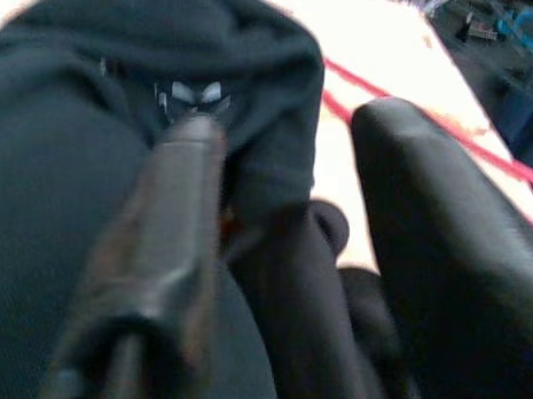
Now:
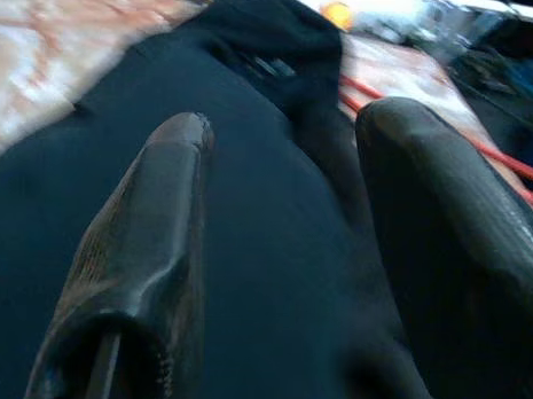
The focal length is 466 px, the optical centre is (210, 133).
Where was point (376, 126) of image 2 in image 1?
on the gripper
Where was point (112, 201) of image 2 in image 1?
on the gripper
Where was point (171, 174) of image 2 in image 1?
on the gripper
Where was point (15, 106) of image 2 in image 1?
out of view
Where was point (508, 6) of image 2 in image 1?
out of view
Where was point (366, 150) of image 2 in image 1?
on the gripper
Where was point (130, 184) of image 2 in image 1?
on the gripper
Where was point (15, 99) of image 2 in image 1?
out of view
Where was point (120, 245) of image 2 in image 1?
on the gripper
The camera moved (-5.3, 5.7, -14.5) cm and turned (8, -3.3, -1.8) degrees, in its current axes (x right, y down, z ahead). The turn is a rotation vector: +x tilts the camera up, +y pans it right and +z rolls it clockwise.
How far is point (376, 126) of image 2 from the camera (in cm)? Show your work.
Match in image 1: it moves with the camera, so can't triangulate
Estimated depth: about 8.7 cm
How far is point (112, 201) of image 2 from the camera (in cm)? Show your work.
Match in image 1: it moves with the camera, so can't triangulate
Estimated depth: about 7.1 cm
